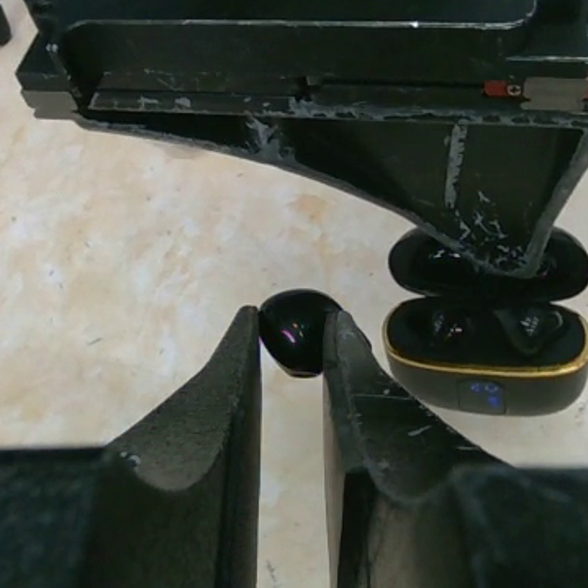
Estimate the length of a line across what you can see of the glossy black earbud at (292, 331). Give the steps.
Actual size: about 1.7 cm
Edges: (282, 369), (304, 291)
Size in pixels = sqrt((304 - 282)^2 + (369 - 291)^2) = 81 px
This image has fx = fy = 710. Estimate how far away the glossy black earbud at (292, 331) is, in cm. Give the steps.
Distance = focal length * actual size / size in pixels = 710 * 1.7 / 81 = 14.9 cm
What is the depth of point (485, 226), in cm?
17.0
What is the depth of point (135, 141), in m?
0.415
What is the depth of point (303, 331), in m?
0.142
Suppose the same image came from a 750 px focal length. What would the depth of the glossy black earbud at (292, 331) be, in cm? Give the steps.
Distance = focal length * actual size / size in pixels = 750 * 1.7 / 81 = 15.7 cm
